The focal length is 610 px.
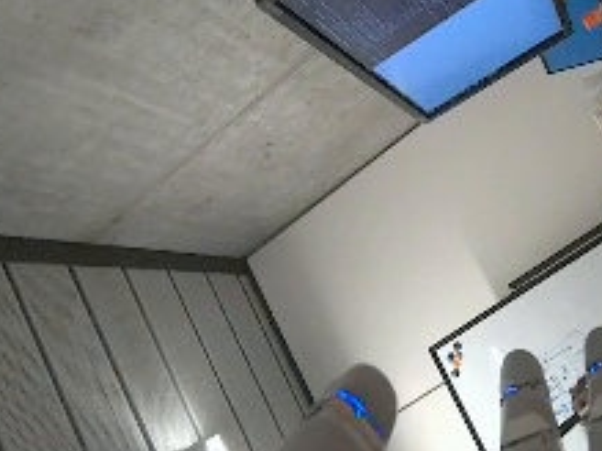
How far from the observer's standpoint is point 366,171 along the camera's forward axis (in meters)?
2.575

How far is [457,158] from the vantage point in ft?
7.714

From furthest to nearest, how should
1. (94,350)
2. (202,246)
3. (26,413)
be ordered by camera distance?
(202,246) > (94,350) > (26,413)

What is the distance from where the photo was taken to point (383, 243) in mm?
2498

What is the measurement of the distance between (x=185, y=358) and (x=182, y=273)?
374mm

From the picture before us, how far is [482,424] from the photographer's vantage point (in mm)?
1990

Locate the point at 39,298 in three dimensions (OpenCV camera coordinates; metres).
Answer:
(-0.701, 0.207, 1.980)

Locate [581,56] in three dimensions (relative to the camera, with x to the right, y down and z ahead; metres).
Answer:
(0.853, -0.482, 1.789)

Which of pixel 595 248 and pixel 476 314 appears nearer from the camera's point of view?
pixel 595 248

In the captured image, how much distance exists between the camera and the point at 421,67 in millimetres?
1204

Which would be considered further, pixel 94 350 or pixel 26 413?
pixel 94 350

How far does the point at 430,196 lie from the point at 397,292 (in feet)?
1.239

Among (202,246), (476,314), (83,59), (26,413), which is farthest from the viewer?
(202,246)

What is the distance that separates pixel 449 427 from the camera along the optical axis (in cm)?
225.7

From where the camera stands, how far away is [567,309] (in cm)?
186.2

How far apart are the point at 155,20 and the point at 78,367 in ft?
3.012

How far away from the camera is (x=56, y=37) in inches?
58.13

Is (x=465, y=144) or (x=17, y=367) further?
(x=465, y=144)

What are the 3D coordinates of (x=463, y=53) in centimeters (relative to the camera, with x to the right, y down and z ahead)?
(32.3, -31.0, 121.0)

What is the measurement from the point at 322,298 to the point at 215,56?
1.163 meters

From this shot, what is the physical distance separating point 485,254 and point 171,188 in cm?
109.7

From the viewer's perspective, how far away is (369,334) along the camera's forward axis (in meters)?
2.491

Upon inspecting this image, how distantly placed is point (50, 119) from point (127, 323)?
0.693 m
